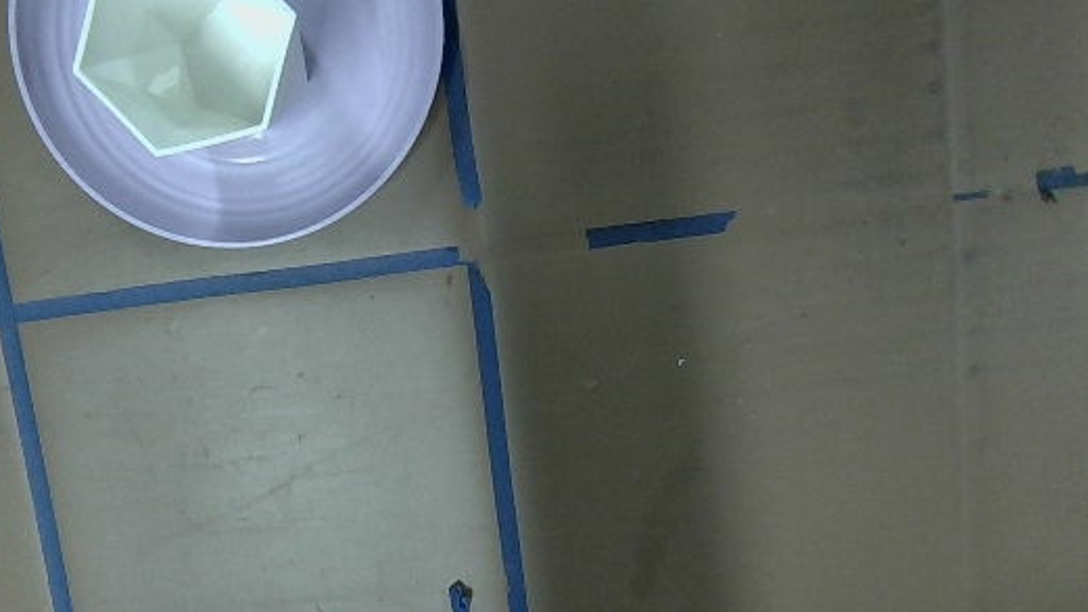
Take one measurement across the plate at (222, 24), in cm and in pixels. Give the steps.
Actual size: about 20.0 cm
Edge pixels: (9, 24), (441, 24)
Size in pixels = 441 - 9 = 432 px
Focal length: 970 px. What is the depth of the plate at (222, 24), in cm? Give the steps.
Depth = focal length * actual size / size in pixels = 970 * 20.0 / 432 = 44.9 cm
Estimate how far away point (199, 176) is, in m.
0.47
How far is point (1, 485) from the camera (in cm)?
50.5
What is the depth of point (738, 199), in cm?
48.0
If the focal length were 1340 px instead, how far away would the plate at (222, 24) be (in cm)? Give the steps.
Depth = focal length * actual size / size in pixels = 1340 * 20.0 / 432 = 62.0 cm
